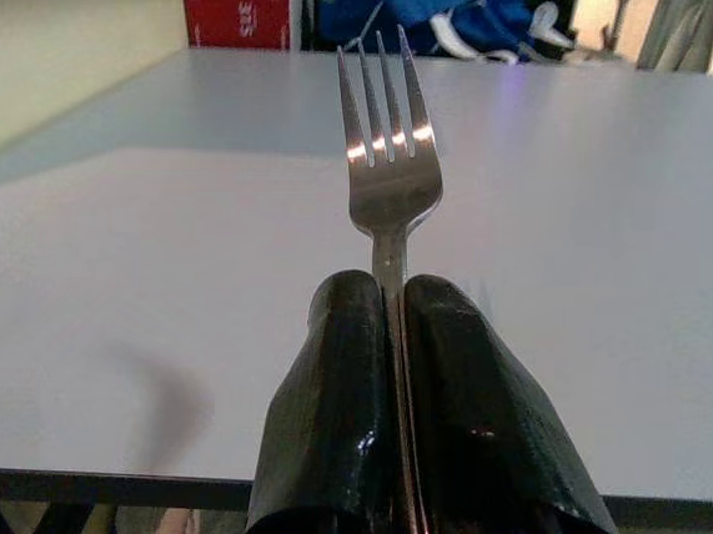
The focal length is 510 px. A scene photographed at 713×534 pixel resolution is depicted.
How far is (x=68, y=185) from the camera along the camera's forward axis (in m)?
0.31

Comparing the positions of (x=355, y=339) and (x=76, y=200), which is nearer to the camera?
(x=355, y=339)

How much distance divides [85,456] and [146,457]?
0.062ft

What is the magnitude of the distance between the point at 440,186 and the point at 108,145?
331 millimetres

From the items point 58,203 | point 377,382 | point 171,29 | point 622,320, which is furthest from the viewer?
point 171,29

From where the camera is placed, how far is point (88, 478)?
0.15 meters

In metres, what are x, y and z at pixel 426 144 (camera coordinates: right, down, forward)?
(0.018, -0.031, 0.127)

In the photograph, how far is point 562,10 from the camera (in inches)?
40.37

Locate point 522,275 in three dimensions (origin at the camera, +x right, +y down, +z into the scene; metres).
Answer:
(0.080, 0.004, 0.244)

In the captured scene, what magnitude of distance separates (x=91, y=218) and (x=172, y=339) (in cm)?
12.2

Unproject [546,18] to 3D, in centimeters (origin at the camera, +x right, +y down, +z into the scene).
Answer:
(37.9, -49.8, 100.7)

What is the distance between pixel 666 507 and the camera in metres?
0.15

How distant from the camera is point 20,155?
0.35 meters

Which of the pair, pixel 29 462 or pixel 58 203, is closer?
pixel 29 462

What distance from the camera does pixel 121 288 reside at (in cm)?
22.2

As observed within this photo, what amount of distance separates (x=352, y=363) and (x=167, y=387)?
0.13 metres

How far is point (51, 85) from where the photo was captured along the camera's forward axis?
425 mm

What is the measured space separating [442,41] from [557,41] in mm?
227

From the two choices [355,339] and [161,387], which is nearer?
[355,339]

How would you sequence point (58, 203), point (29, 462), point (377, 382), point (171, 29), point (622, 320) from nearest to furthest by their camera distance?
point (377, 382) → point (29, 462) → point (622, 320) → point (58, 203) → point (171, 29)

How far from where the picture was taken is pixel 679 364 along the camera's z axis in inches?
7.63

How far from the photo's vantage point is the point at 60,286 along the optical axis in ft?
0.73

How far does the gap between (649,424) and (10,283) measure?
261mm
